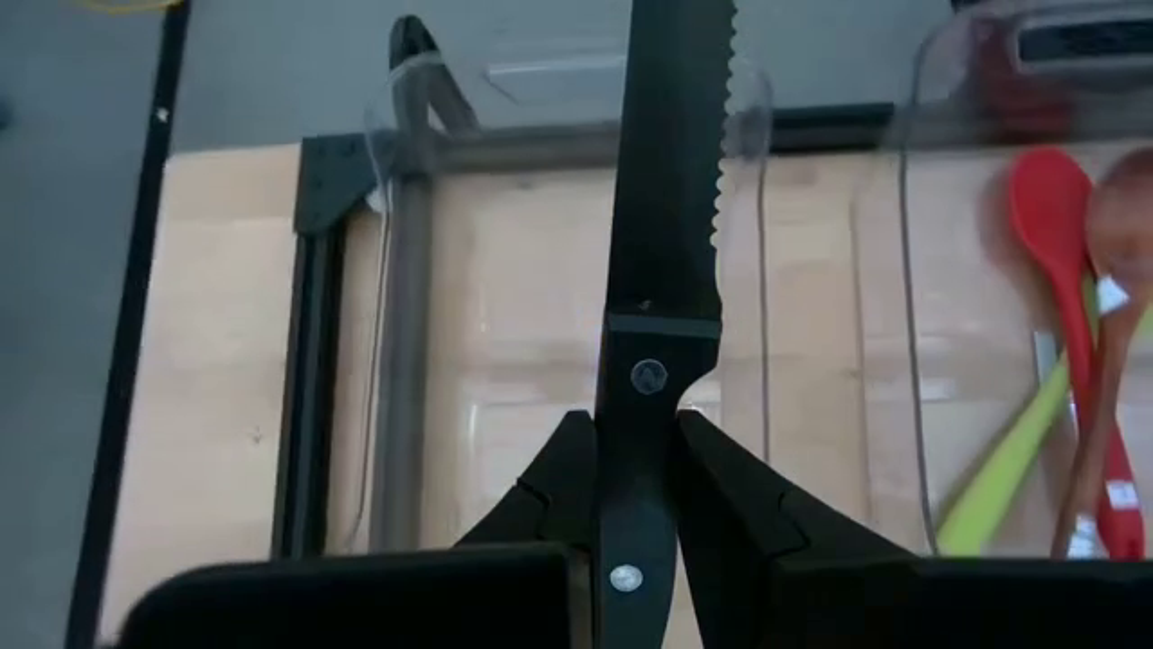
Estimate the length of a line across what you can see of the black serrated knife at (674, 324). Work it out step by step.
Real span ≈ 1.8 cm
Endpoints: (607, 319), (720, 328)
Apparent span = √((720 - 607)² + (328 - 319)²) = 113 px
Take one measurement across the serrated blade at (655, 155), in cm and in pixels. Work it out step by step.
Real span ≈ 1.6 cm
Endpoints: (620, 154), (719, 159)
Apparent span = √((719 - 620)² + (159 - 154)²) = 99 px
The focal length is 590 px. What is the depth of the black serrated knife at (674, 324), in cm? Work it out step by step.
Depth = focal length × real span / apparent span = 590 × 1.8 / 113 = 9.4 cm
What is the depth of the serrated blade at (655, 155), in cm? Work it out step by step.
Depth = focal length × real span / apparent span = 590 × 1.6 / 99 = 9.5 cm
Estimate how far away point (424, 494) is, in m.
0.322
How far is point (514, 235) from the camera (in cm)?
33.7
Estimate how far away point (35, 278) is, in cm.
84.6
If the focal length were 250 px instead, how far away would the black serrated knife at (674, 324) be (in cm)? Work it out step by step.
Depth = focal length × real span / apparent span = 250 × 1.8 / 113 = 4.0 cm
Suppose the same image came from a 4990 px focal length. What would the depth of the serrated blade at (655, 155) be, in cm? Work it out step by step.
Depth = focal length × real span / apparent span = 4990 × 1.6 / 99 = 80.6 cm
